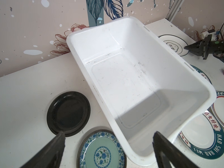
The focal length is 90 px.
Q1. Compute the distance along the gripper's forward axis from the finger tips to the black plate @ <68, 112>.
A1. 21 cm

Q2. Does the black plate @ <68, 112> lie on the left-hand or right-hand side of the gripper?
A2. left

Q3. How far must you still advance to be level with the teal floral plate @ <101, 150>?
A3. 12 cm

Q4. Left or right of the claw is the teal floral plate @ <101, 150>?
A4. left

